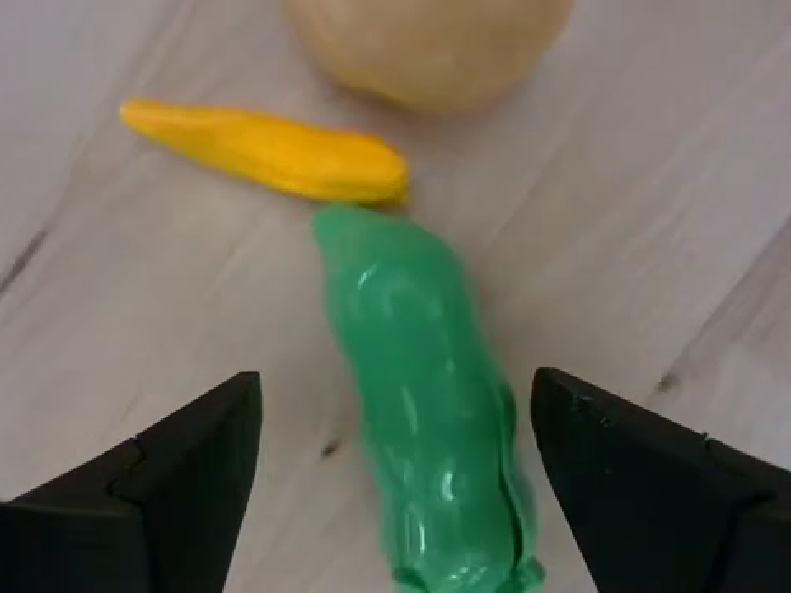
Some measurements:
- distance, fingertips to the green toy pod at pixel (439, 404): 0.016 metres.
